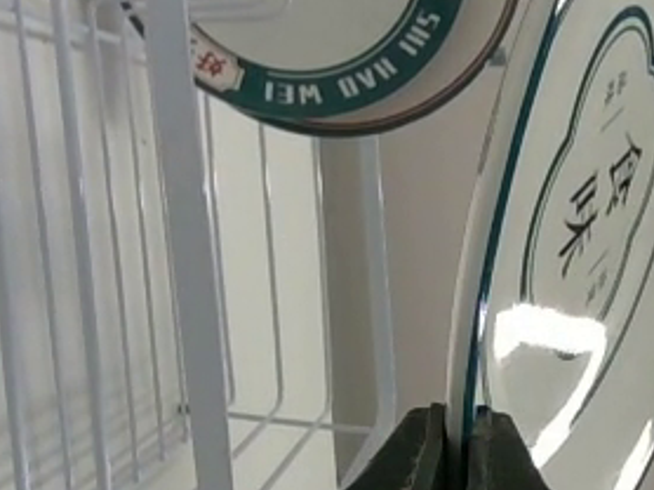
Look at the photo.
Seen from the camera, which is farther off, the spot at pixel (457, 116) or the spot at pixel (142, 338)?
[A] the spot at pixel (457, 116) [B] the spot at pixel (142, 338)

A

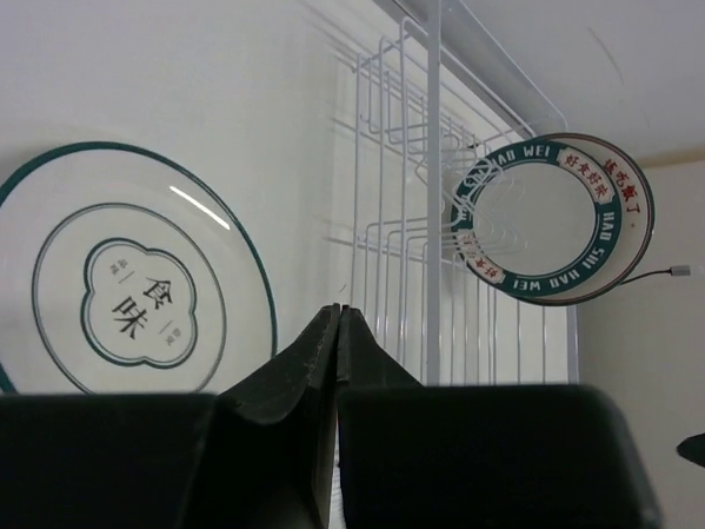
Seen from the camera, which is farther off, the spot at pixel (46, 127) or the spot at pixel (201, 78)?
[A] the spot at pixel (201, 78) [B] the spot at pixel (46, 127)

A

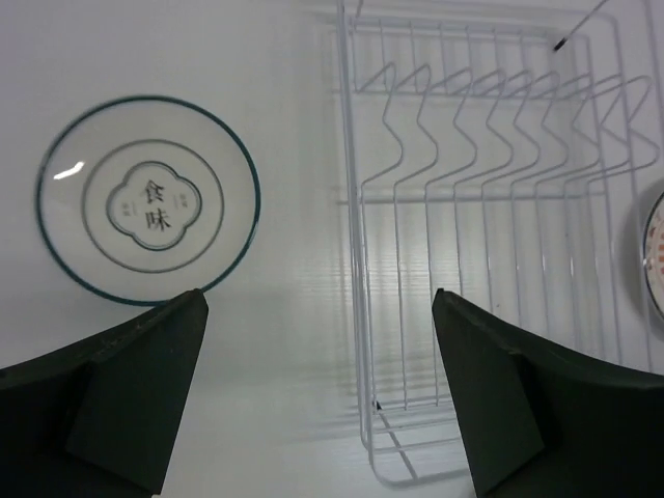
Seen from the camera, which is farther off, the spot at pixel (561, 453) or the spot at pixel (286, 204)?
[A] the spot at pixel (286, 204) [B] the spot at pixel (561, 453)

A

